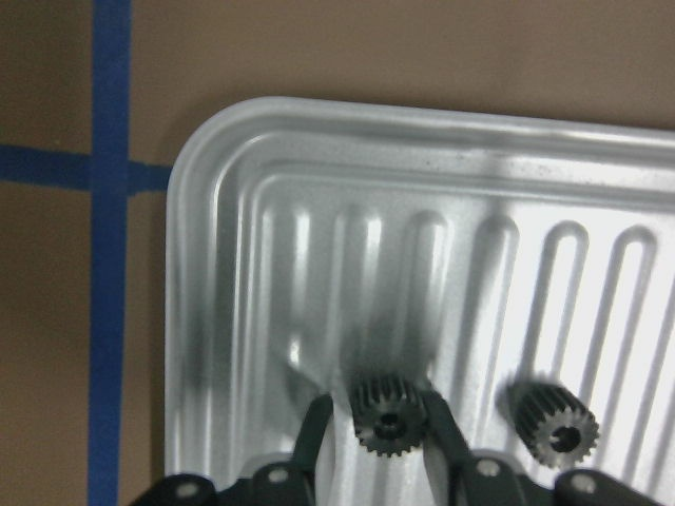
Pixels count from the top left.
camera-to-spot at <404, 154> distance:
6in
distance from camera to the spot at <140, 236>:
6in
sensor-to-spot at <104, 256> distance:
6in
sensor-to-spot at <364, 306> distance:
6in
